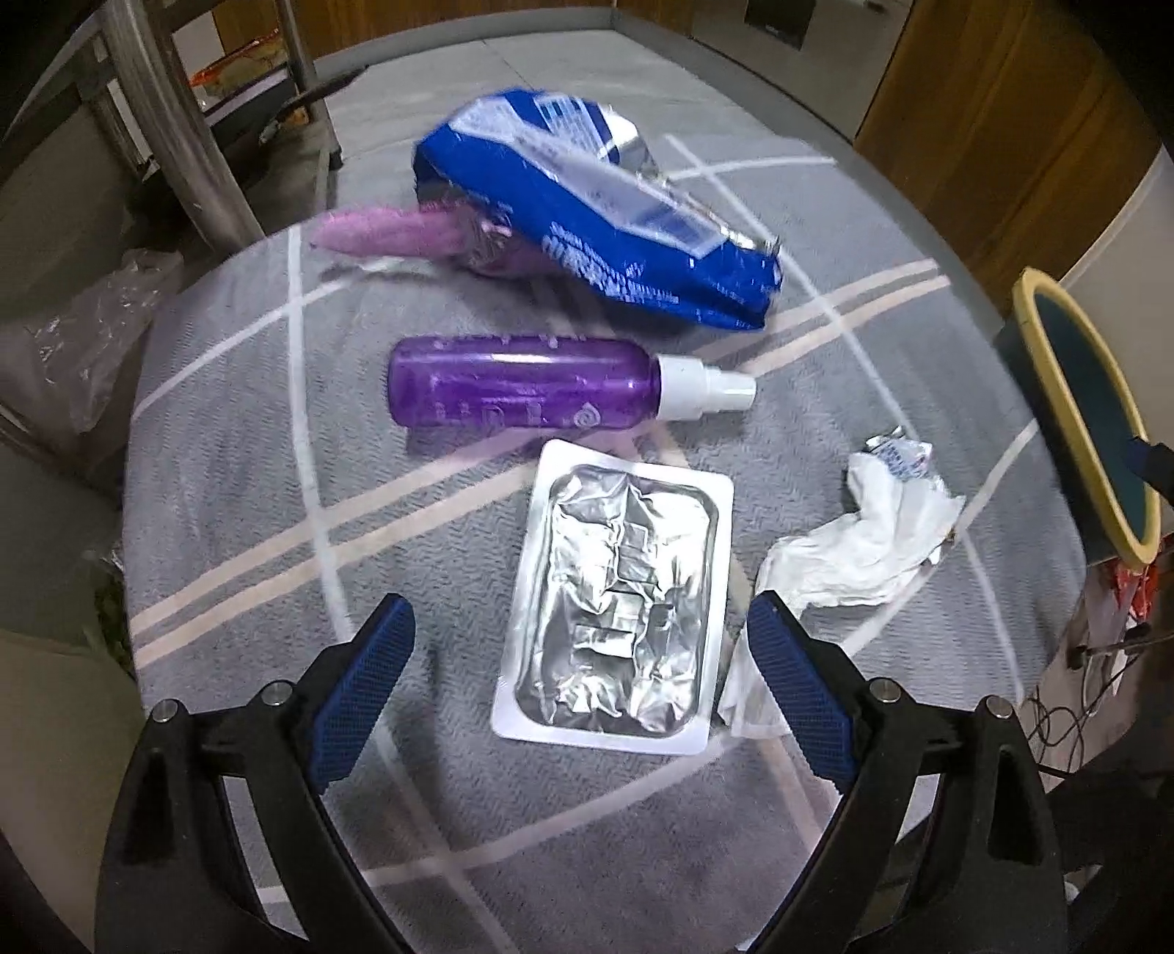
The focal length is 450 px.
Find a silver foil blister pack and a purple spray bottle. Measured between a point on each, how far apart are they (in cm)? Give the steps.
Silver foil blister pack: at (617, 588), depth ~ 13.6 cm
Purple spray bottle: at (529, 382), depth ~ 13.7 cm
Difference across the image ~ 6.9 cm
Depth difference = 13.7 - 13.6 = 0.1 cm
Straight-line distance = sqrt(difference across the image**2 + depth difference**2) = sqrt(6.9**2 + 0.1**2) = 6.9 cm
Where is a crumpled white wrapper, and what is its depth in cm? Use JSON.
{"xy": [866, 536], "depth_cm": 13.4}
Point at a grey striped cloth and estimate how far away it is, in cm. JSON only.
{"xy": [243, 514], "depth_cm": 14.2}
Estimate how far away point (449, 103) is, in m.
0.664
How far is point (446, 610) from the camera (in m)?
0.137
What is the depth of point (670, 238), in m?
0.153
